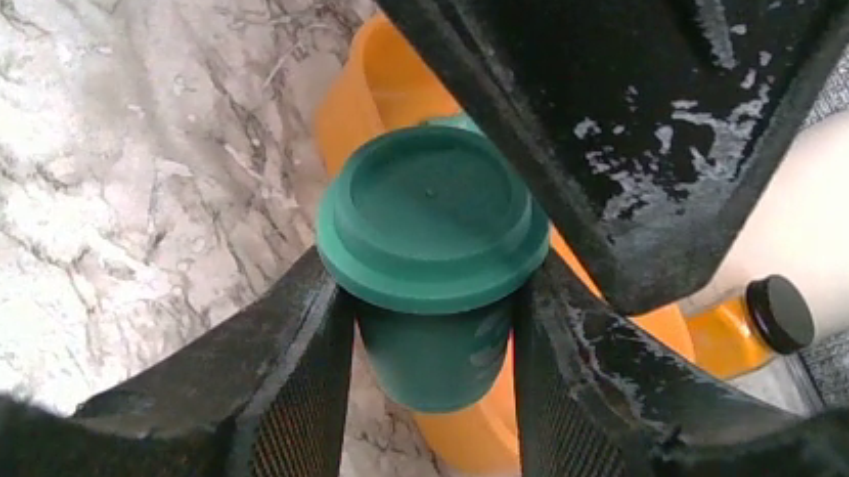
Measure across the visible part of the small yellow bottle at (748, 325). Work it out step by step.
Real size ~ 3.8 cm
Opposite edges: (735, 296), (764, 362)
Size in the image = sqrt((764 - 735)**2 + (362 - 296)**2) = 72 px
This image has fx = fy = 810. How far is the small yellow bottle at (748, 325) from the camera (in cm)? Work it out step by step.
Distance = focal length * real size / size in the image = 810 * 3.8 / 72 = 42.8 cm
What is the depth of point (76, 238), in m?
0.331
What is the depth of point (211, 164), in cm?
38.7
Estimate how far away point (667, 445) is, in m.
0.060
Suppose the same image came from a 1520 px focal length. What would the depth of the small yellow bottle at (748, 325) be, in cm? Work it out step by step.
Distance = focal length * real size / size in the image = 1520 * 3.8 / 72 = 80.2 cm
